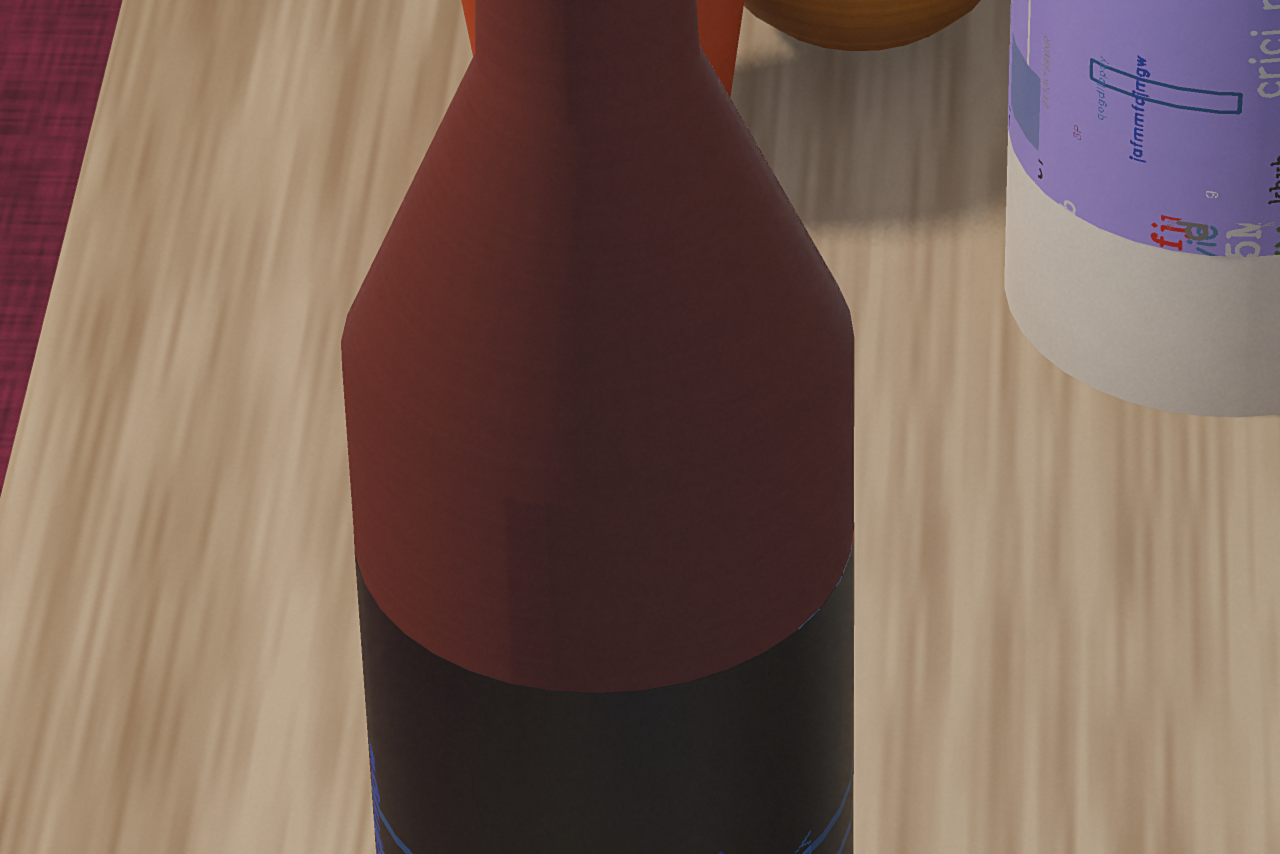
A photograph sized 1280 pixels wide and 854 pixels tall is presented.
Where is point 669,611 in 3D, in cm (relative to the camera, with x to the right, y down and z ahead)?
(0.4, 2.7, 80.2)

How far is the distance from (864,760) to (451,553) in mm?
232

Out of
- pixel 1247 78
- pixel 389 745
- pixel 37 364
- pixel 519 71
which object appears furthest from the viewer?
pixel 37 364

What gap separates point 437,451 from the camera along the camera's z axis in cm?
79.3

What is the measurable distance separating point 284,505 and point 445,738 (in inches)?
10.13

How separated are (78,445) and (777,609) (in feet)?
1.023

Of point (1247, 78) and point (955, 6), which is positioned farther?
point (955, 6)

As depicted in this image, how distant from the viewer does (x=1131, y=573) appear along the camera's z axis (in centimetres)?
105.8

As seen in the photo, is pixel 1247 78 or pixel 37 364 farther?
pixel 37 364

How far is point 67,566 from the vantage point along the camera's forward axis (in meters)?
1.067

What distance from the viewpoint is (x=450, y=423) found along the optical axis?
2.596ft

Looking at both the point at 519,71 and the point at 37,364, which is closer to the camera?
the point at 519,71

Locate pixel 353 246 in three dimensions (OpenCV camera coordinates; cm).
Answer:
(-5.9, -3.7, 114.4)

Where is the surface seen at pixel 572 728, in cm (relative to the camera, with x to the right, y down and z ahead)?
(-1.0, 4.4, 81.5)

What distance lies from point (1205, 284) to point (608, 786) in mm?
289

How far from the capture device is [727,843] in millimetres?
836

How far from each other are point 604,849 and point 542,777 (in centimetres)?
1.6

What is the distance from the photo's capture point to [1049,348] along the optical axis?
1.108 metres

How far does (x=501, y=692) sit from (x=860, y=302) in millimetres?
325

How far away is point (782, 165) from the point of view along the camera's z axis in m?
1.163

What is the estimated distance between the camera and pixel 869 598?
105.4cm

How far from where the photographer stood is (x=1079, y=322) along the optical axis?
3.595ft

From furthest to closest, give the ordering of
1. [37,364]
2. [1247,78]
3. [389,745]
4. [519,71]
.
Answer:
[37,364], [1247,78], [389,745], [519,71]
